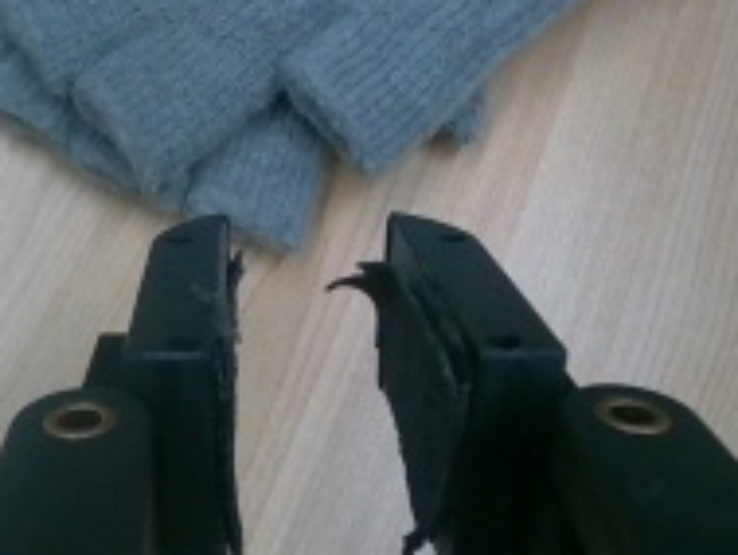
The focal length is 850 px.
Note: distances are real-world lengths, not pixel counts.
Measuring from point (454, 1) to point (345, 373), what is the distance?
0.081m

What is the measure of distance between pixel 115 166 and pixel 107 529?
0.115m

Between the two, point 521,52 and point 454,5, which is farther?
point 521,52

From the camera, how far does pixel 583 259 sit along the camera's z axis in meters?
0.190

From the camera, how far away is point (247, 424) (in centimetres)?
16.0

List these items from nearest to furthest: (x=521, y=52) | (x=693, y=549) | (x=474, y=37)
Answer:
1. (x=693, y=549)
2. (x=474, y=37)
3. (x=521, y=52)

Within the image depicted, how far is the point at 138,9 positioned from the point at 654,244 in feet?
0.396

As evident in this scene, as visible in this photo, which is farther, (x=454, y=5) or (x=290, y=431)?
(x=454, y=5)

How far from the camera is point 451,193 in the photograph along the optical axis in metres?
0.187

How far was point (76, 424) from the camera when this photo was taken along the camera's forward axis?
72 millimetres

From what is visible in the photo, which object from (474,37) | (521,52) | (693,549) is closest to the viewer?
(693,549)

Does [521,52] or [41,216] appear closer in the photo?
[41,216]

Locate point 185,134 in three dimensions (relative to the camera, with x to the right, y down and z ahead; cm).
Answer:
(-3.6, -2.8, 16.3)

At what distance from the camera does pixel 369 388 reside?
0.554ft

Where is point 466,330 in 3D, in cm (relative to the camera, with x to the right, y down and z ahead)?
(0.9, 0.5, 8.4)

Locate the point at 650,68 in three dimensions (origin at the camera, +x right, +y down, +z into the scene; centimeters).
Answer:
(6.4, -4.9, 21.0)

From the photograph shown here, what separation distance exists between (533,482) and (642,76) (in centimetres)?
14.9

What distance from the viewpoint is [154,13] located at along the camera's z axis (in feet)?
0.547

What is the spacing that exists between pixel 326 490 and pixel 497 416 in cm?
8.6

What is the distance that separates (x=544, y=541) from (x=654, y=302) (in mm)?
119

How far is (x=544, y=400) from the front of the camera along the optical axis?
3.24 inches

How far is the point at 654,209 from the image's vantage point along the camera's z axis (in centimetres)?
19.8

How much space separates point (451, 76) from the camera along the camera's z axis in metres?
0.179
